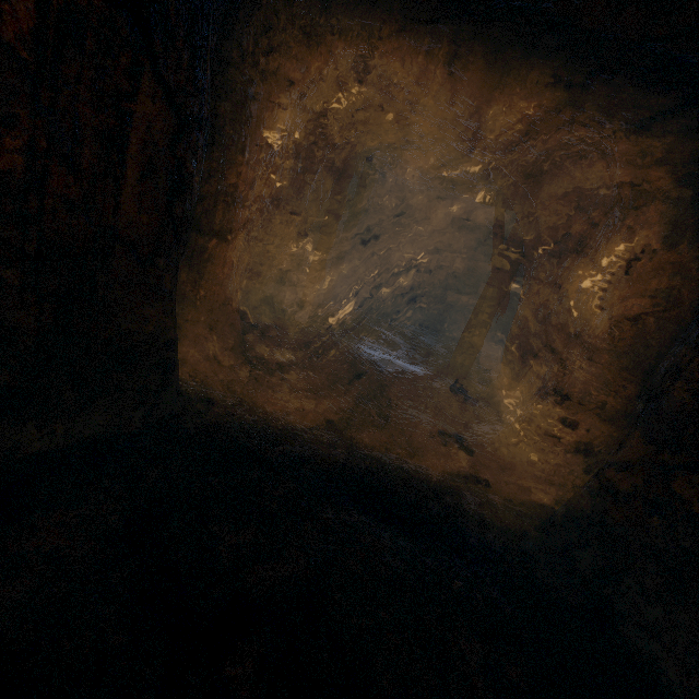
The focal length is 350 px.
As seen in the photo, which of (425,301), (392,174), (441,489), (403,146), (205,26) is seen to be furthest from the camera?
(425,301)

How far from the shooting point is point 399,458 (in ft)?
13.9

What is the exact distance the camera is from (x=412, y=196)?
1227cm

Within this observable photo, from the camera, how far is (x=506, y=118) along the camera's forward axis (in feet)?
16.4

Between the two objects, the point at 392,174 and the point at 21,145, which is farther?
the point at 392,174

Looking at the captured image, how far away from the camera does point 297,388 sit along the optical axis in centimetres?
508

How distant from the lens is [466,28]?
3553 millimetres

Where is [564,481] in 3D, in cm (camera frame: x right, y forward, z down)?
(267, 434, 164)

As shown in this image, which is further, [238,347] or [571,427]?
[238,347]

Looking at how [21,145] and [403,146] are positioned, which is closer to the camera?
[21,145]

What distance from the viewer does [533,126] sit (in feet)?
16.3

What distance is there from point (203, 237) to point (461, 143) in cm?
513

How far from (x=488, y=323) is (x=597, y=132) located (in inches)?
168

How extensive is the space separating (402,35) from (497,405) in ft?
21.5

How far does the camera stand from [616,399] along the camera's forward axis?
3965 mm

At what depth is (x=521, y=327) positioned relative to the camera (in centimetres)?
675

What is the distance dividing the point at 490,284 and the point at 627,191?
12.4ft

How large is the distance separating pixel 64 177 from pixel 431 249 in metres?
11.6

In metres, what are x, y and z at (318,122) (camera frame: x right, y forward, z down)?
(-0.54, 6.02, -3.90)

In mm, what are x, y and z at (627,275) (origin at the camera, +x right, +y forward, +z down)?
(3442, 4328, -913)

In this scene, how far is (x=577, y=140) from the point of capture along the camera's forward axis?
491 centimetres

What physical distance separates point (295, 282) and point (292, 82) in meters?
5.57

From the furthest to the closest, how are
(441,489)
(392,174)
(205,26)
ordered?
(392,174) > (441,489) > (205,26)
